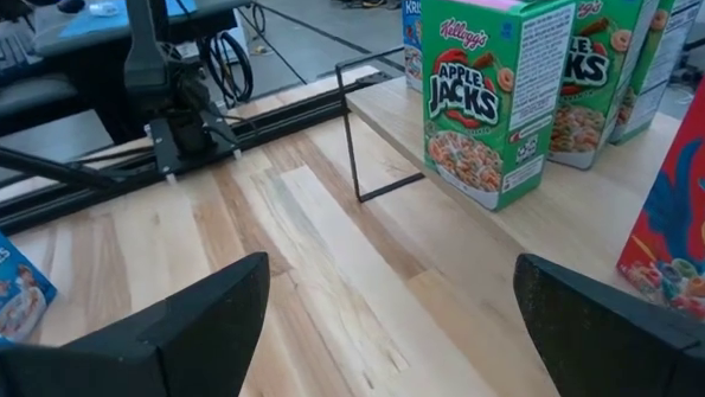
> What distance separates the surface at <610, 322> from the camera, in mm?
The camera is 70 millimetres from the surface at <610, 322>.
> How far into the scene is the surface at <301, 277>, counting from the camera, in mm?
423 millimetres or so.
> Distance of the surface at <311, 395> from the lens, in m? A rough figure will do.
It's 0.32 metres away.
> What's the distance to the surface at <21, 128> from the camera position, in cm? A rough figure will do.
81 centimetres, roughly.
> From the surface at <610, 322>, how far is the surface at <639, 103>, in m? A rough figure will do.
Best guess: 0.27 metres.
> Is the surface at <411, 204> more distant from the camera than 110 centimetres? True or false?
false
